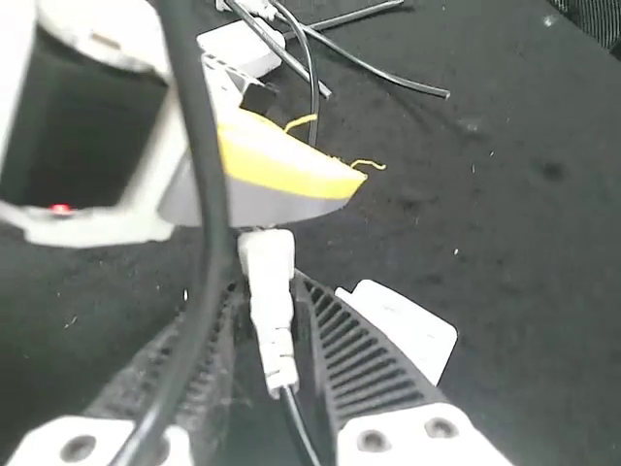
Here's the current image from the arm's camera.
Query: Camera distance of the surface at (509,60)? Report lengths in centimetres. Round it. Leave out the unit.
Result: 34
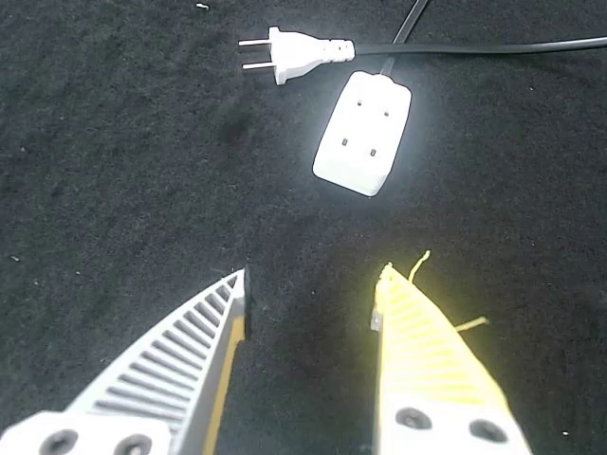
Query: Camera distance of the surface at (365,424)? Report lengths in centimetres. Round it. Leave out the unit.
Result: 16
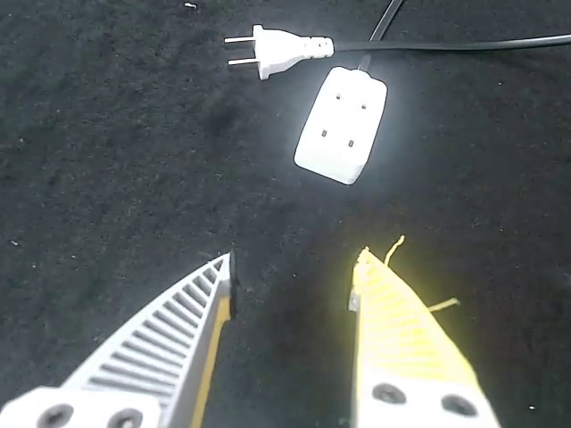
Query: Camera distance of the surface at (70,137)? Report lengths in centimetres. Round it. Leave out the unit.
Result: 18
